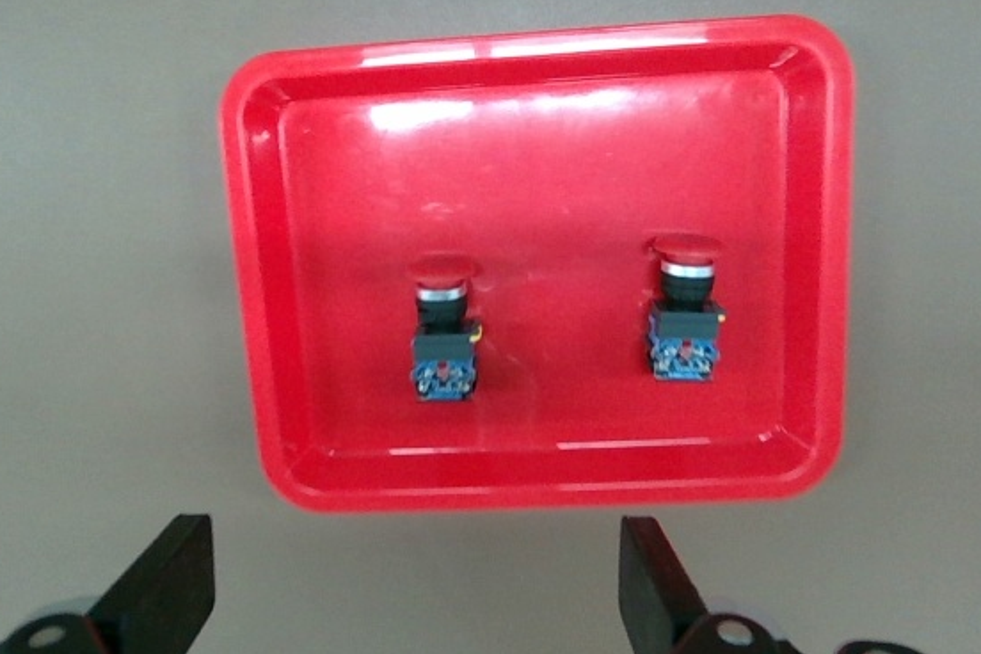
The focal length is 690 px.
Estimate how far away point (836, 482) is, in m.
0.413
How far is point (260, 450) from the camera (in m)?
0.397
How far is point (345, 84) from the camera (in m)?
0.371
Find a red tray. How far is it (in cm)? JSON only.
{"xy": [534, 155], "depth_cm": 38.8}
